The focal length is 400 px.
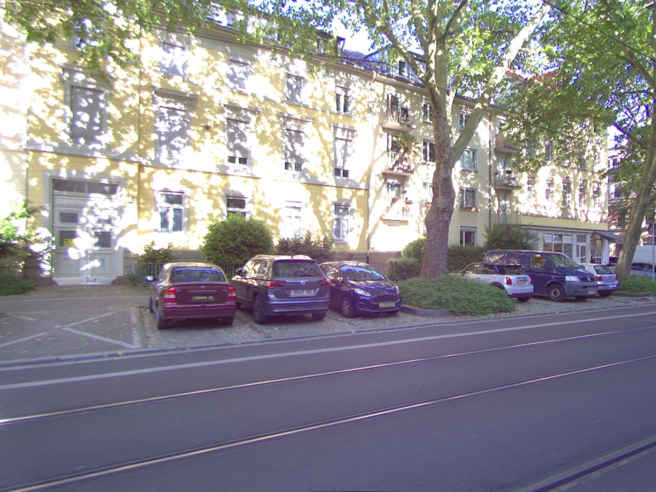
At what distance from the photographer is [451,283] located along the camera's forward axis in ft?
41.1

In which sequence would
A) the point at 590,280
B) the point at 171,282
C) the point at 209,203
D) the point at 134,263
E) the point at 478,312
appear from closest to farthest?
the point at 171,282
the point at 478,312
the point at 590,280
the point at 134,263
the point at 209,203

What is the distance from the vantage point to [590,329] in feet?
26.1

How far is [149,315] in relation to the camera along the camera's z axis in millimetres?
10767

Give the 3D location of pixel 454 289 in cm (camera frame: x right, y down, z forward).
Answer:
(393, 130, 1226)

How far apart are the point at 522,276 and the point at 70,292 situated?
15999 mm

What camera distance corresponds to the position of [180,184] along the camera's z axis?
20.1m

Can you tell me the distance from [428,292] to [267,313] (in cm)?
479

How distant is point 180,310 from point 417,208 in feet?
67.4

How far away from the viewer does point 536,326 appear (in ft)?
28.6

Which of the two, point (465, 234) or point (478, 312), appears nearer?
point (478, 312)

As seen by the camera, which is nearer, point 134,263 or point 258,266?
point 258,266

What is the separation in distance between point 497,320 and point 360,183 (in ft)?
52.3

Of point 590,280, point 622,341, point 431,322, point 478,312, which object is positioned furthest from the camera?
point 590,280

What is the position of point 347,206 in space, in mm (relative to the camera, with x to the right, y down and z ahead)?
(1250, -2326, 24549)

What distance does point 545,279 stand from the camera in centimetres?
1550

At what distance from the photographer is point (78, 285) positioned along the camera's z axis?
53.8 ft

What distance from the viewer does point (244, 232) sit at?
17409 mm

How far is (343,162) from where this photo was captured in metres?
24.5

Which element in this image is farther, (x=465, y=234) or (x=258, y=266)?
(x=465, y=234)

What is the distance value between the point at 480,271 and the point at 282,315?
8.32m

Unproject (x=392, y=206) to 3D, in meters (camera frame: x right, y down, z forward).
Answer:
(4.12, -2.40, 25.32)

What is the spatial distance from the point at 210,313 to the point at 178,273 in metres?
1.26
